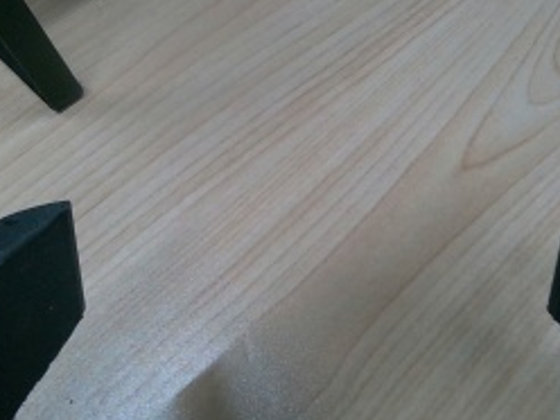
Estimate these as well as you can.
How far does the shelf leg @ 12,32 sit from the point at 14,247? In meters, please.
Best guess: 0.173 meters.
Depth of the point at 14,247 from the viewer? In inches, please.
Roughly 2.9 inches.
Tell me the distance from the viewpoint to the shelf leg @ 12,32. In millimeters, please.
I'd say 206 millimeters.
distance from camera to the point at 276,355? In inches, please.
The point at 276,355 sits about 6.2 inches away.
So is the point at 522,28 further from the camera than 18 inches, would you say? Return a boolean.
false
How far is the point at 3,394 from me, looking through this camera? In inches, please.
Its depth is about 2.8 inches.
